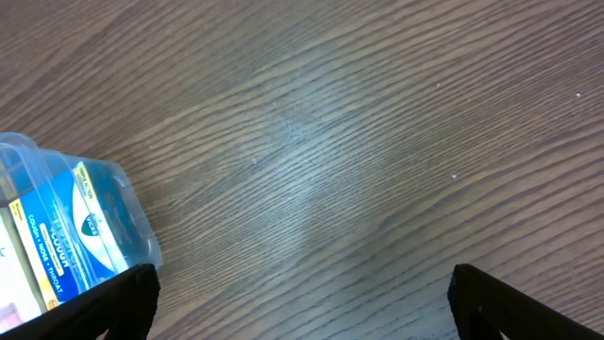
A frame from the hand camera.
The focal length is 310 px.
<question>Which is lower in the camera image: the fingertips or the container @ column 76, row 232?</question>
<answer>the fingertips</answer>
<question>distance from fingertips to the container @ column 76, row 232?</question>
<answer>24.6 cm</answer>
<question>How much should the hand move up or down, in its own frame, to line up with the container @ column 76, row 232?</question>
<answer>8.4 cm down</answer>
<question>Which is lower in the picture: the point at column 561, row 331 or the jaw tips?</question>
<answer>the point at column 561, row 331</answer>
